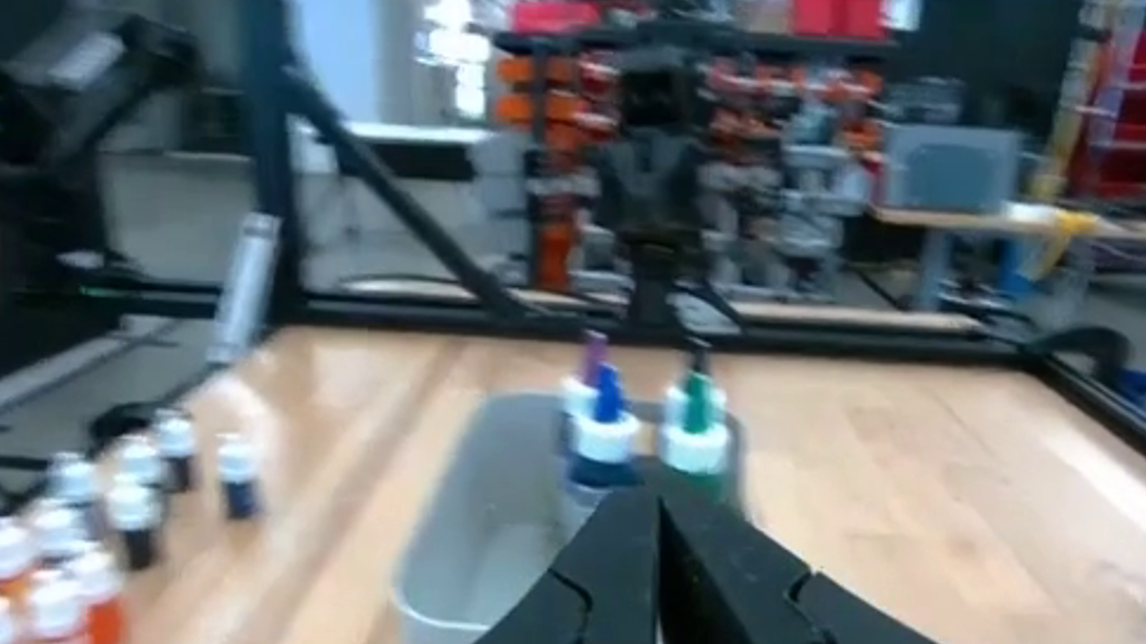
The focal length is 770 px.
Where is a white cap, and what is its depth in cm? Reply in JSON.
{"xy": [5, 548], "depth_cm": 33.4}
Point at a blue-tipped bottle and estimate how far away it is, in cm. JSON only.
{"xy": [604, 437], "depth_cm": 33.6}
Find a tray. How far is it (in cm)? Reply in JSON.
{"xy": [489, 539], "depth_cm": 41.8}
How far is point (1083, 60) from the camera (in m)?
3.708
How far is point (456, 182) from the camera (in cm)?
452.3
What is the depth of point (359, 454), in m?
0.511
